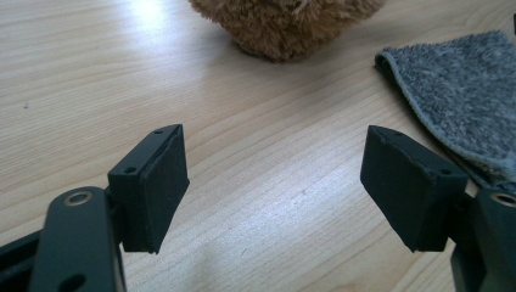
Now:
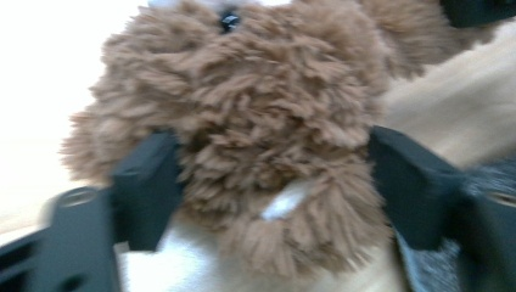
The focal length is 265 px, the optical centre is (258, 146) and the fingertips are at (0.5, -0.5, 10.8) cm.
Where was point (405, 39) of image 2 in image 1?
out of view
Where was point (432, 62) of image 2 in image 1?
out of view
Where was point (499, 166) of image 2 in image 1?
[461, 47]
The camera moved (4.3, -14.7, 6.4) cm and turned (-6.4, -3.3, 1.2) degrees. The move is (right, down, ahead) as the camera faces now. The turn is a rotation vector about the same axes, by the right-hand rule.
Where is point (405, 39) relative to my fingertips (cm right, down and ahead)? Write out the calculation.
Same point in image 1: out of view, so can't triangulate
Depth ≈ 13.6 cm
Right of the camera ≈ 7.7 cm
Down from the camera ≈ -5.5 cm
Offset = (right, down, depth) - fingertips = (7.7, -5.5, 13.6) - (0.5, -0.5, 10.8) = (7.2, -5.0, 2.8) cm
Would the fingertips close on that exact spot? no
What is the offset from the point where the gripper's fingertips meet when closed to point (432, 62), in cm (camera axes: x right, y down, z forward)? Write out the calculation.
Same point in image 1: out of view, so can't triangulate
Depth ≈ 14.3 cm
Right of the camera = (x - centre x) × depth / focal length = (432 - 258) × 14.3 / 265 = 9.4 cm
Down from the camera = (y - centre y) × depth / focal length = (62 - 146) × 14.3 / 265 = -4.5 cm
Offset = (right, down, depth) - fingertips = (9.4, -4.5, 14.3) - (0.5, -0.5, 10.8) = (8.9, -4.0, 3.5) cm
Would the fingertips close on that exact spot? no
